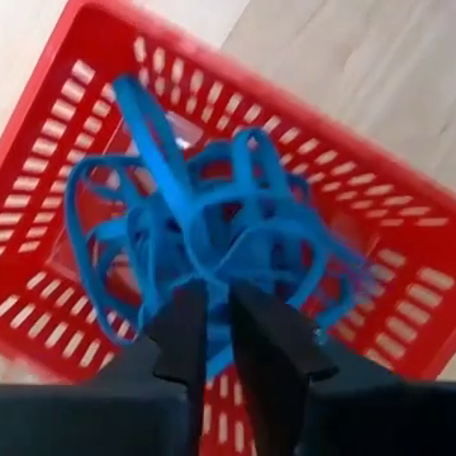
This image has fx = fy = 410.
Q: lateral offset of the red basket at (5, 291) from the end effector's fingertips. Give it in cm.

That's 7.5 cm to the left.

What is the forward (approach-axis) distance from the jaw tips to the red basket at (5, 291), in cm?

Roughly 4.0 cm.

